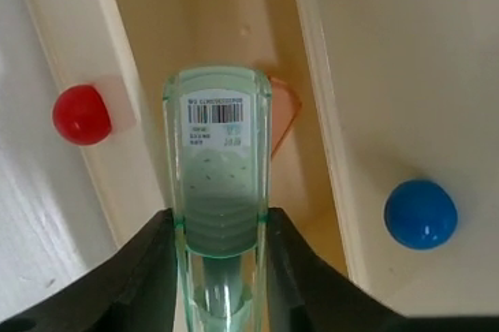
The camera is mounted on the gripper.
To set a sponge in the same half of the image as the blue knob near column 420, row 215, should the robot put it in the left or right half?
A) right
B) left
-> A) right
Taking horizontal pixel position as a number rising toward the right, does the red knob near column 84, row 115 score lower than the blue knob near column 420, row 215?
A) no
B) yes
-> B) yes
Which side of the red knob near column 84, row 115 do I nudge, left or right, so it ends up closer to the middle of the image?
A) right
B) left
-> B) left
